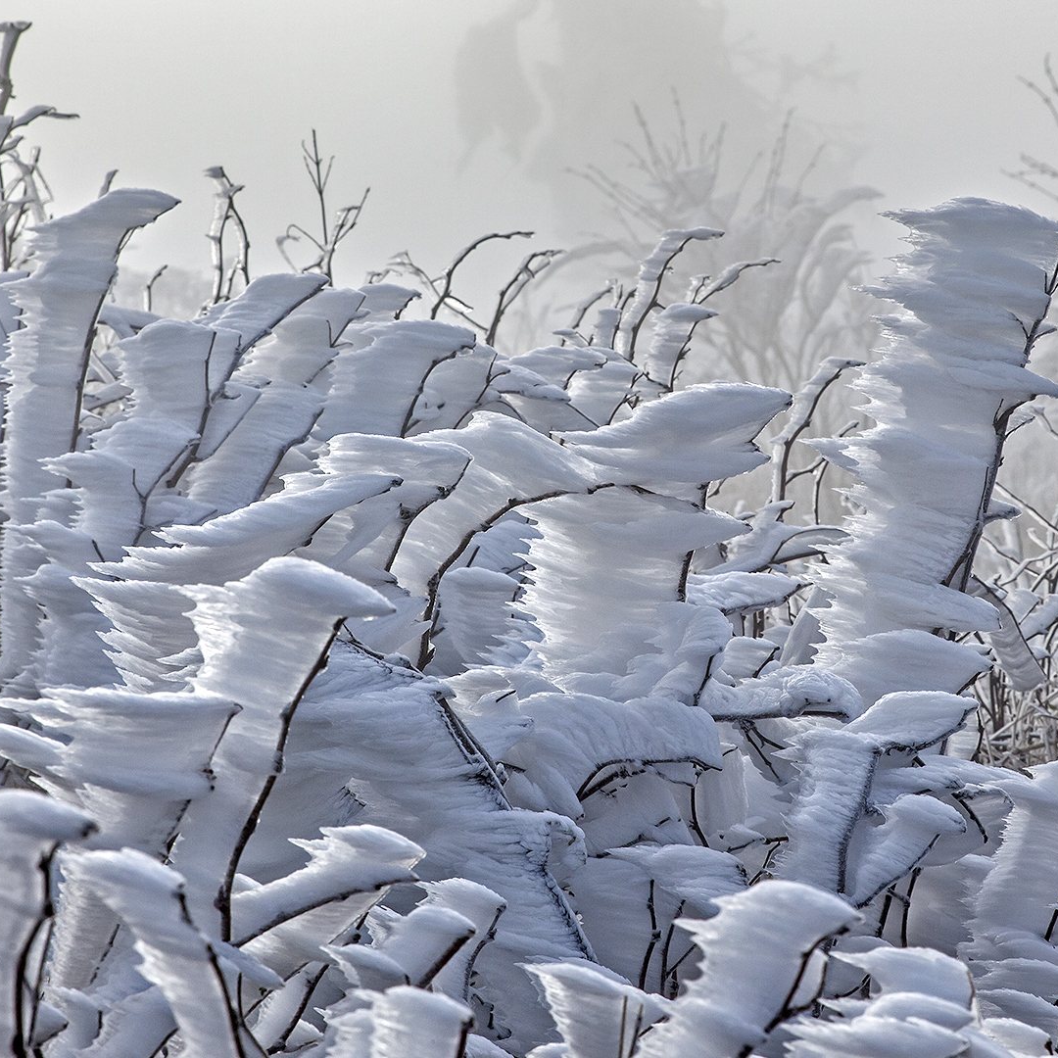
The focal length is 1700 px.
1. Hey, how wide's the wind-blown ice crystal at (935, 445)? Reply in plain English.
I'd estimate 0.120m.
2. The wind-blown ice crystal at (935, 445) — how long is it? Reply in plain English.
0.350m or so.
